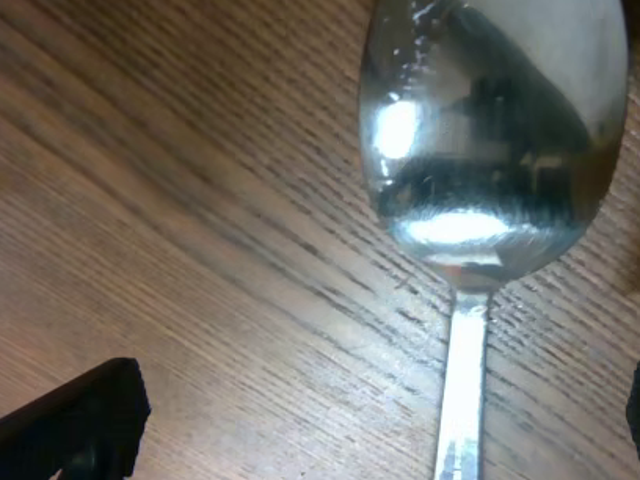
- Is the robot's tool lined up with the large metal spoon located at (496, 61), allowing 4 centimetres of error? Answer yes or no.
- No.
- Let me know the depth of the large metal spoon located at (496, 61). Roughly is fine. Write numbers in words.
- Eight centimetres.
